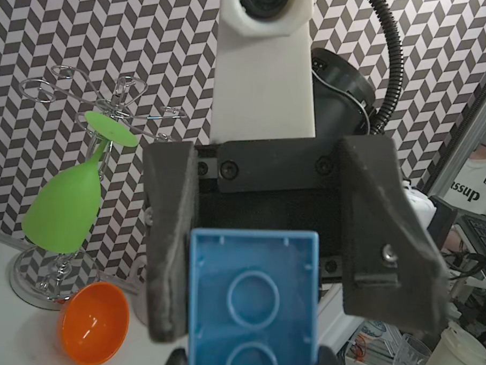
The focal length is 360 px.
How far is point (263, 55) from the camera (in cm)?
15.6
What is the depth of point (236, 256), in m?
0.087
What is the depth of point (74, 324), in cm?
54.3
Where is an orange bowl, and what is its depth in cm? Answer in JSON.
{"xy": [96, 312], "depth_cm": 57.4}
